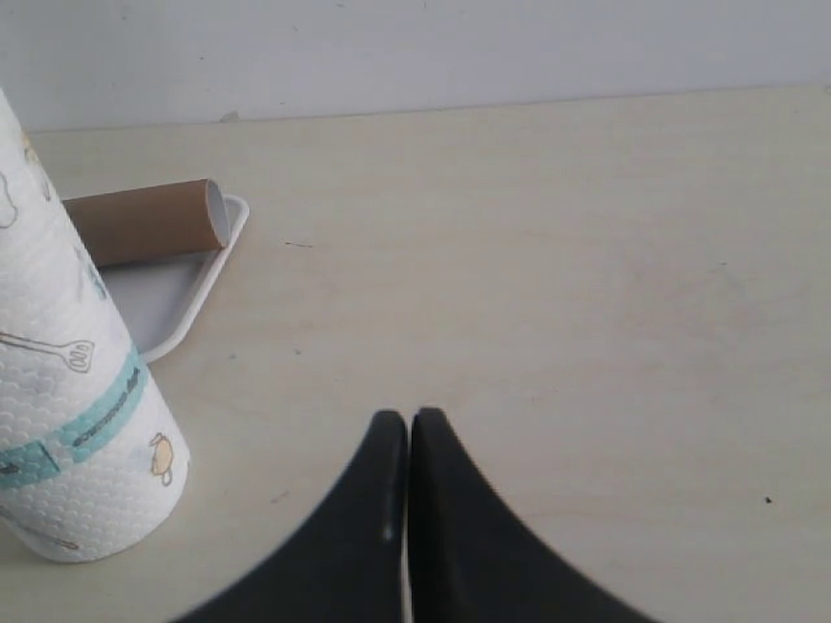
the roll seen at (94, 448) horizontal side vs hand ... left
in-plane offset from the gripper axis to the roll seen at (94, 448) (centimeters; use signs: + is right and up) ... (-12.4, -7.8)
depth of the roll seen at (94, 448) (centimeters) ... 25.4
